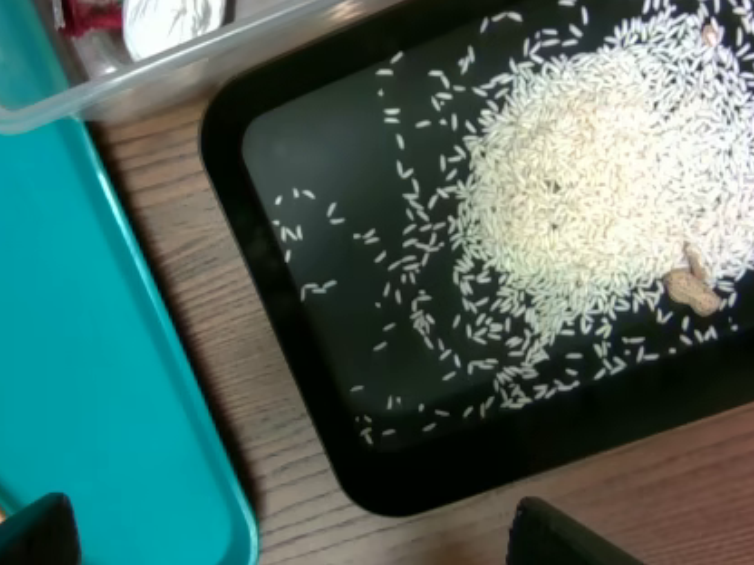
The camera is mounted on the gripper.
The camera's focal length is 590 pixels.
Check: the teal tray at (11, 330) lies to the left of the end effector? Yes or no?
yes
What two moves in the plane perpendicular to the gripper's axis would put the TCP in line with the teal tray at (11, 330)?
132 millimetres to the left and 51 millimetres down
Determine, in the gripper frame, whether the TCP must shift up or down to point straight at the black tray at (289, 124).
up
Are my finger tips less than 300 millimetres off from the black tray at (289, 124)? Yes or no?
yes
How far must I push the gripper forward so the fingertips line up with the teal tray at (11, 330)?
174 millimetres
